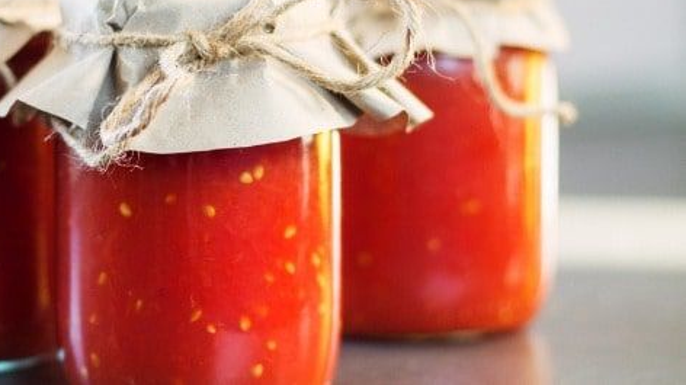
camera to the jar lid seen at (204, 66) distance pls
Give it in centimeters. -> The distance from the camera to the jar lid seen at (204, 66) is 63.7 centimeters.
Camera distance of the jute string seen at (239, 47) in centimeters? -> The distance from the camera to the jute string seen at (239, 47) is 63.6 centimeters.
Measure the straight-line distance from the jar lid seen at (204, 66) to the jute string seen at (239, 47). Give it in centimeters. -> distance from the jar lid seen at (204, 66) to the jute string seen at (239, 47) is roughly 1.0 centimeters
